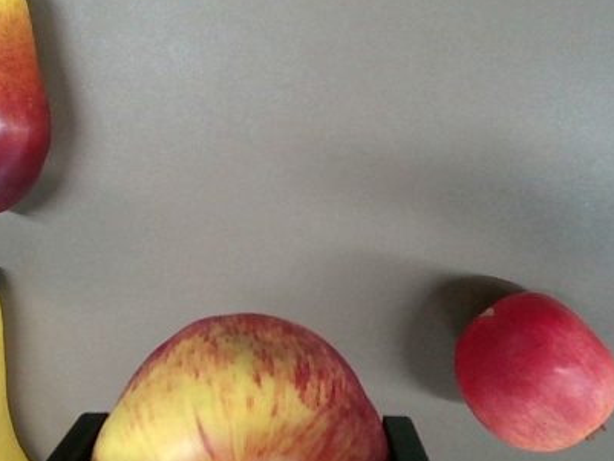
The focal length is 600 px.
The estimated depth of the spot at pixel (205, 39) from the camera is 31.7 cm.
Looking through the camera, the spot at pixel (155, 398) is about 11.9 cm away.
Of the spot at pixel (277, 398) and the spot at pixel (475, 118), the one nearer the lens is the spot at pixel (277, 398).
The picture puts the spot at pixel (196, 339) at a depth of 13.1 cm.
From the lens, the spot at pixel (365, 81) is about 32.1 cm away.
